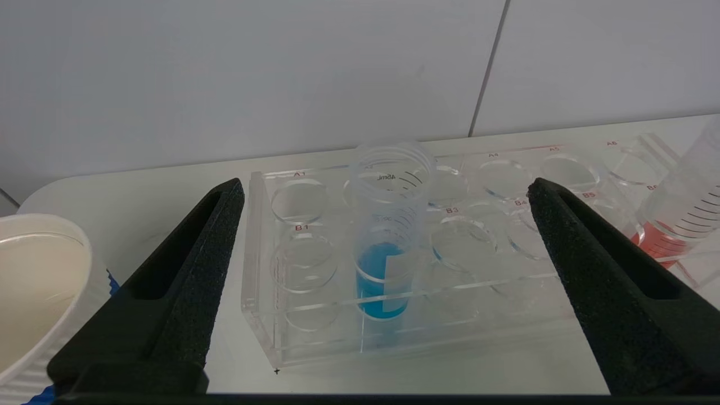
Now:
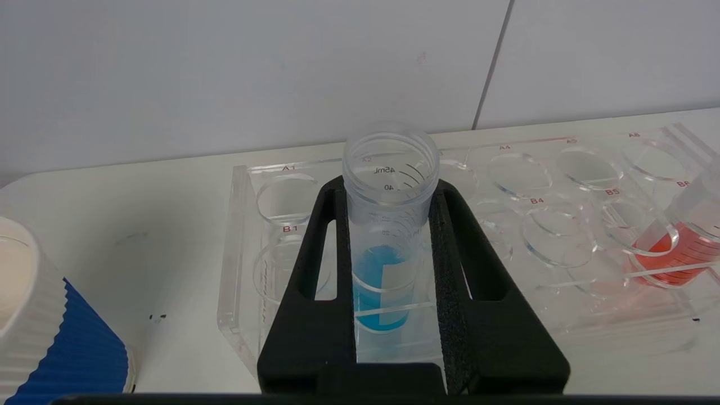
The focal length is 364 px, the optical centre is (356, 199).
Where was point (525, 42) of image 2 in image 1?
[516, 56]
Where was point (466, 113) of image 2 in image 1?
[462, 122]
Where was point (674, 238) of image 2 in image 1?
[641, 236]
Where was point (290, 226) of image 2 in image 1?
[302, 225]
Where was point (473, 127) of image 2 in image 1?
[470, 134]
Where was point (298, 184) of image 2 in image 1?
[308, 188]
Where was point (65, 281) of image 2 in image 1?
[108, 271]
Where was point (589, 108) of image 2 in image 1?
[578, 116]
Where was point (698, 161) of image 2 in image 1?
[667, 167]
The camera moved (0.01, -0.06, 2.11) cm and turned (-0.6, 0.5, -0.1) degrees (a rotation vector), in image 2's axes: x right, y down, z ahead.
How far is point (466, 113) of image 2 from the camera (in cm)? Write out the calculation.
Same point in image 1: (462, 122)
Lens distortion: small
With the camera's turn undone = (462, 122) rotated by (0.6, -0.5, 0.1) degrees = (459, 118)
Parallax in x = 459 - 466 = -7 px, too small to triangulate
Depth ~ 30.2 cm
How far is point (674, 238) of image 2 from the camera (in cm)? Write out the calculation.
Same point in image 1: (641, 236)
Lens distortion: small
With the camera's turn undone = (641, 236) rotated by (0.6, -0.5, 0.1) degrees = (636, 232)
Parallax in x = 636 - 674 = -38 px
Pixels from centre = 636 - 356 = 280 px
Depth = (focal length * move right - pixels from centre * move ahead) / parallax = (364 * 0.01 - 280 * 2.11) / (-38) = (3.64 - 590.8) / (-38) = -587.16 / (-38) = 15.5 cm
